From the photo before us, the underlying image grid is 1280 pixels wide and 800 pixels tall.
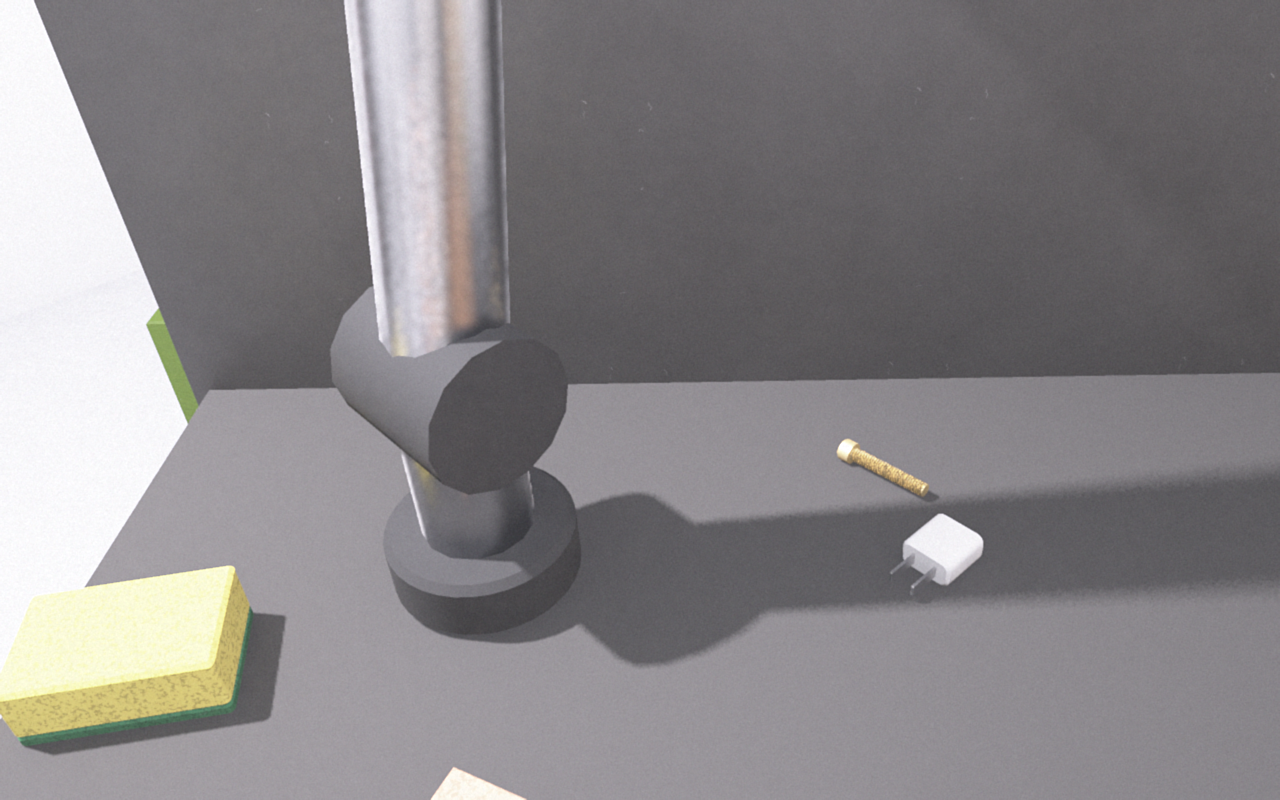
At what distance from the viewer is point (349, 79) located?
55.5 cm

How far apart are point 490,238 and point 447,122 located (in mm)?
53

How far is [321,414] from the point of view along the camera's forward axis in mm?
663

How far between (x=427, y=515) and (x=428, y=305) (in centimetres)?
12.0

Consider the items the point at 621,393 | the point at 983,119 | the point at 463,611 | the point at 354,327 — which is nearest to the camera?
the point at 354,327

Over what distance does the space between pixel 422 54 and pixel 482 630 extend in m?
0.271

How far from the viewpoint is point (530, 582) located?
498 millimetres

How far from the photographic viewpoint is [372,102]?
0.384m

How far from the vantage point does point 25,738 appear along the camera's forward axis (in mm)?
474

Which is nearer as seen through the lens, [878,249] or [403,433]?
[403,433]

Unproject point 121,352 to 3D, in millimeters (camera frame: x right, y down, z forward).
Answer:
(-1180, -108, 2373)

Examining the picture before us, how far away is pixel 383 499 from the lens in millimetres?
595

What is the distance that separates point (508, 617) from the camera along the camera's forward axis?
1.653 ft

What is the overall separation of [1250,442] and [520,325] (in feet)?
1.403

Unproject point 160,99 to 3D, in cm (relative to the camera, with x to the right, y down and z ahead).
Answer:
(-26.1, -16.4, 56.8)

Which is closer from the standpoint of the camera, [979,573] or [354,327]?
[354,327]

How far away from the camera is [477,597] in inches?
19.34
